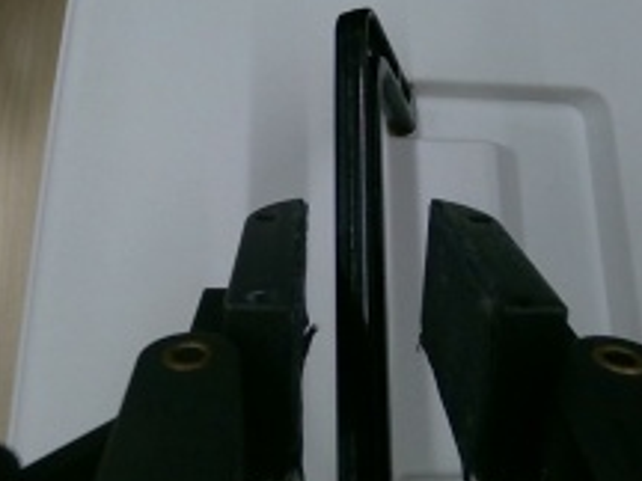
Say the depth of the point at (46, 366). approximately 13.7 centimetres
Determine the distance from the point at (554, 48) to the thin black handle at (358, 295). approximately 11.1 centimetres
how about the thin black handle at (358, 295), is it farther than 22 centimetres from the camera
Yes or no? no
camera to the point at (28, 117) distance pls approximately 30.6 centimetres
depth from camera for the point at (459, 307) approximately 8.6 centimetres
